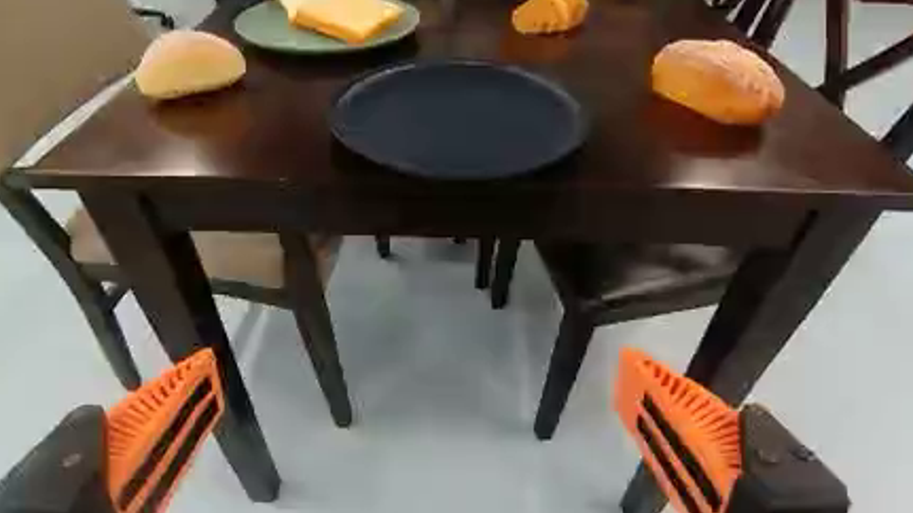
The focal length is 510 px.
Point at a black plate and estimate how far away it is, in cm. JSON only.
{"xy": [433, 119], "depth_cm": 48.6}
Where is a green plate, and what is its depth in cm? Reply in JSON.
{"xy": [263, 24], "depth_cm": 65.0}
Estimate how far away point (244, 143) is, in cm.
45.3
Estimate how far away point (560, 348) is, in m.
0.818
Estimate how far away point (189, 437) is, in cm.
15.8
